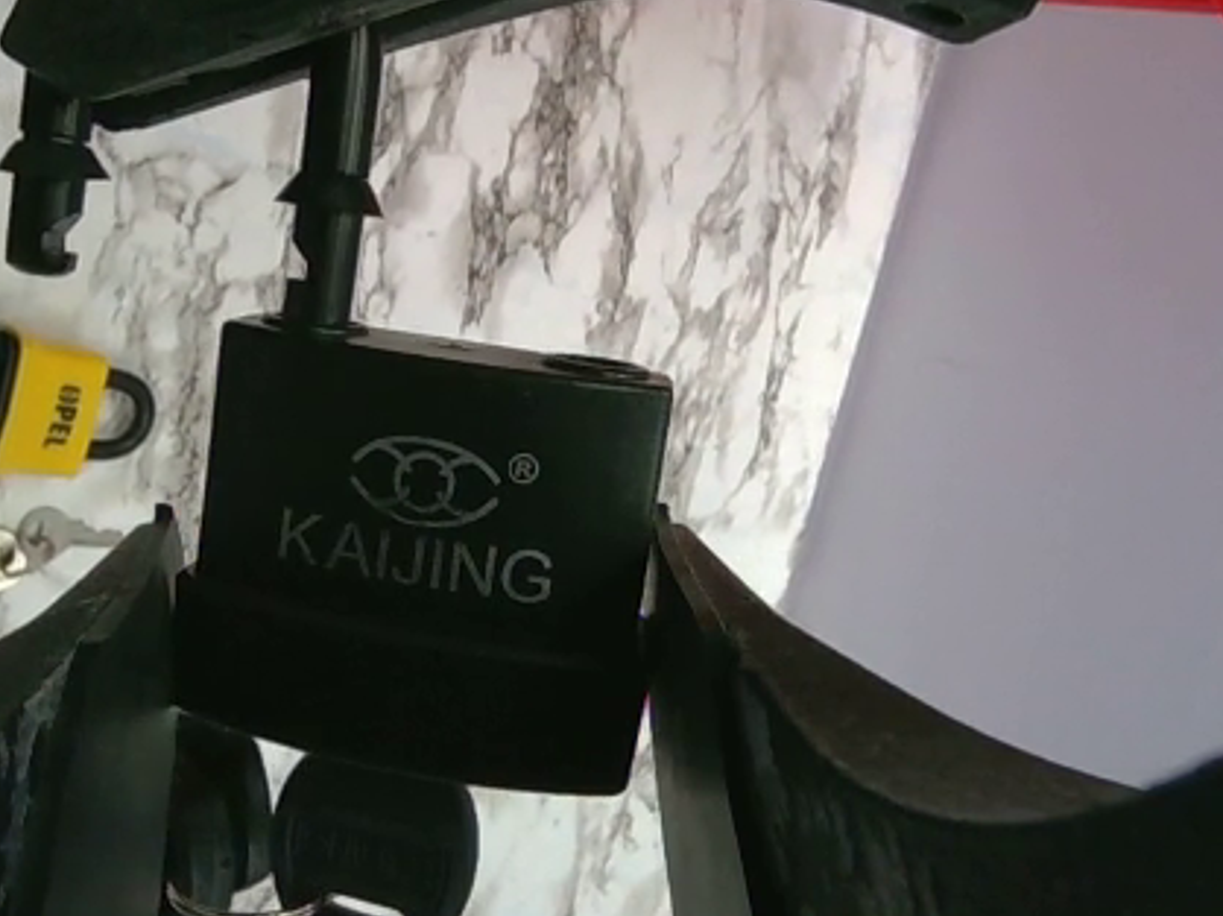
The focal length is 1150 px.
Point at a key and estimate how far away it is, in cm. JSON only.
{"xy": [375, 844], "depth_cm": 14.5}
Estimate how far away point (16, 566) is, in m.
0.404
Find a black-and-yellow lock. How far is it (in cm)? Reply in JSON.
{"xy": [24, 393], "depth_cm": 36.5}
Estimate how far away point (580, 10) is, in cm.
53.0
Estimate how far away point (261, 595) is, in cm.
12.9
